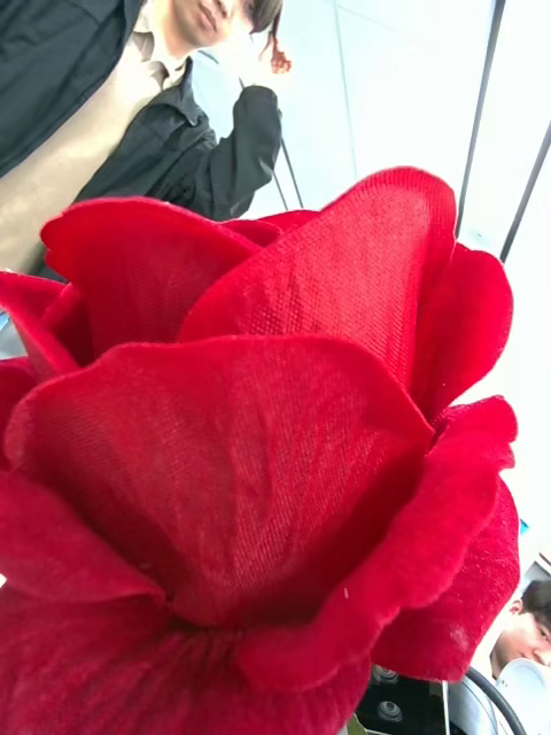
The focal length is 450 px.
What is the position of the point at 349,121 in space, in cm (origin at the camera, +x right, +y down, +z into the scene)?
(44.0, -141.9, 256.9)

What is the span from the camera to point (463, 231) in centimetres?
268.1

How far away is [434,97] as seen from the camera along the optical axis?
200.0 centimetres

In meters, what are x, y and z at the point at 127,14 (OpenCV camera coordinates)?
(-0.225, -0.550, 0.692)

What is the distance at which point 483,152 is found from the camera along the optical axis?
6.726ft

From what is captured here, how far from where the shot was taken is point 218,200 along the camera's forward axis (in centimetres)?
88.6

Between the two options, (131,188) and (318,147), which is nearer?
(131,188)

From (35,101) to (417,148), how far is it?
7.235ft

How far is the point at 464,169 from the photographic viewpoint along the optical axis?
224.4 centimetres

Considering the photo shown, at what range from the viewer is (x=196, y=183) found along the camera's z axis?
885 mm

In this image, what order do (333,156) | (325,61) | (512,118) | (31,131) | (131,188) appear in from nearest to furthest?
(31,131) < (131,188) < (512,118) < (325,61) < (333,156)

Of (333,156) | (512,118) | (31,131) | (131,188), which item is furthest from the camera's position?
(333,156)

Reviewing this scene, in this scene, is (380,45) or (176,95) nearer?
(176,95)

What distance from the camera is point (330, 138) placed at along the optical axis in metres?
2.873

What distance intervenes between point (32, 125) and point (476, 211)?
2373mm

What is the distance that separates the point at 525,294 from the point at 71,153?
2.752 meters

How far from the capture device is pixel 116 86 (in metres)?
0.735

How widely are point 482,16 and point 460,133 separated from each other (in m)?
0.543

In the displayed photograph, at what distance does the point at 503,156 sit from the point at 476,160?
6.20 inches

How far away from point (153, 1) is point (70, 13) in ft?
0.536

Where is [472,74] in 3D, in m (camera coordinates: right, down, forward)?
(0.794, -1.172, 1.772)

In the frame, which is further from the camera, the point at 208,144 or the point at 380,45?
the point at 380,45

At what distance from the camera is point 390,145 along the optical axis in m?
2.504
